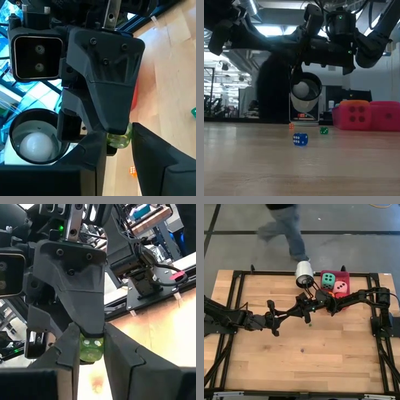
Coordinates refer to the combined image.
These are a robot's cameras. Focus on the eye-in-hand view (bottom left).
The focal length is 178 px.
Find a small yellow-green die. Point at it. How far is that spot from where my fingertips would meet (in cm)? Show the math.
Where the fingertips would meet: pixel (92, 331), depth ≈ 10.9 cm
Small yellow-green die: pixel (91, 348), depth ≈ 9.7 cm
Ahead = object depth - fingertip depth = 9.7 - 10.9 = -1.2 cm
Right of the fingertips ≈ -0.2 cm
Down from the fingertips ≈ 0.7 cm
Straight-line distance = sqrt(ahead^2 + right^2 + down^2) = sqrt((-1.2)^2 + (-0.2)^2 + 0.7^2) = 1.4 cm
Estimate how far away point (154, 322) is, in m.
0.379
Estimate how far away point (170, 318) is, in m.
0.360
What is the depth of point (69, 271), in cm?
13.1
